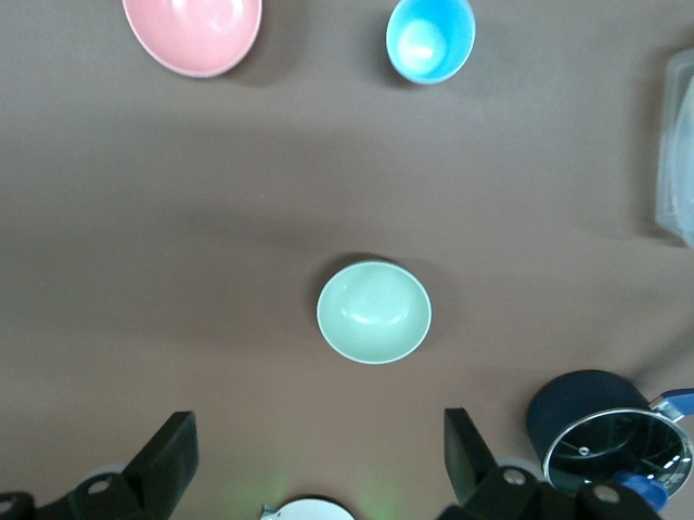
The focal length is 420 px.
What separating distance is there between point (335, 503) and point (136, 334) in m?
0.41

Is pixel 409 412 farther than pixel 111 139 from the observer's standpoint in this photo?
Yes

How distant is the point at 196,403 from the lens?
628 millimetres

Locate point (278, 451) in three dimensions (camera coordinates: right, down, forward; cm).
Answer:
(-11.1, 29.5, 64.9)

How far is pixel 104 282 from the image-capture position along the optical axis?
1.858 ft

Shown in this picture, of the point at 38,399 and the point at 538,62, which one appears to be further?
the point at 38,399

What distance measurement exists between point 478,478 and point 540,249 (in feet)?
1.46

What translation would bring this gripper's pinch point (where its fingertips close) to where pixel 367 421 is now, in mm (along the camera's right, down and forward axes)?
(36, 176, 453)

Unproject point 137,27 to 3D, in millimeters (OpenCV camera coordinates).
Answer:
(-210, -232, 412)

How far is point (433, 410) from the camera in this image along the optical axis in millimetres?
600

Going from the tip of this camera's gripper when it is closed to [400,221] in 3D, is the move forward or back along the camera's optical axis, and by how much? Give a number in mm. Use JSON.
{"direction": "forward", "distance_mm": 343}

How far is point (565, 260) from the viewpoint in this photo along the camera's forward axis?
0.51 m

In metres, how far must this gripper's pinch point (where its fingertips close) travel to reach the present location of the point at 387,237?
0.37

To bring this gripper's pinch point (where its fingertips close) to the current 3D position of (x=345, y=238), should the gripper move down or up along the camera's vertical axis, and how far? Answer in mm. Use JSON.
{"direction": "up", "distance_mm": 88}

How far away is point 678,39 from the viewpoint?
16.42 inches

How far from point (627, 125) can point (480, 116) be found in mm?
157

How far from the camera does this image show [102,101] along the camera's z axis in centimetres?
48.2

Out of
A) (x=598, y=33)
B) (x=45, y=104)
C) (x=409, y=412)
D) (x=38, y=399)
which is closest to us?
(x=598, y=33)

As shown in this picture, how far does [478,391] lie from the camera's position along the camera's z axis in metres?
0.58

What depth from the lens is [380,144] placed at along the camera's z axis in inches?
18.73

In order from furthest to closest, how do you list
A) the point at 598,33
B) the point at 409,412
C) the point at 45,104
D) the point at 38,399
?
the point at 38,399, the point at 409,412, the point at 45,104, the point at 598,33

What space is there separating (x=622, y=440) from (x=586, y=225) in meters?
0.27

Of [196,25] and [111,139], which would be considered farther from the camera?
[111,139]

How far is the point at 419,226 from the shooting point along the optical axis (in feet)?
1.66

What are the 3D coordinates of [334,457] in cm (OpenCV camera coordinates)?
(-2.3, 30.3, 64.5)

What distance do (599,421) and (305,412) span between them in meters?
0.38

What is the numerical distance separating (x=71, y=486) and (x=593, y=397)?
2.728 ft
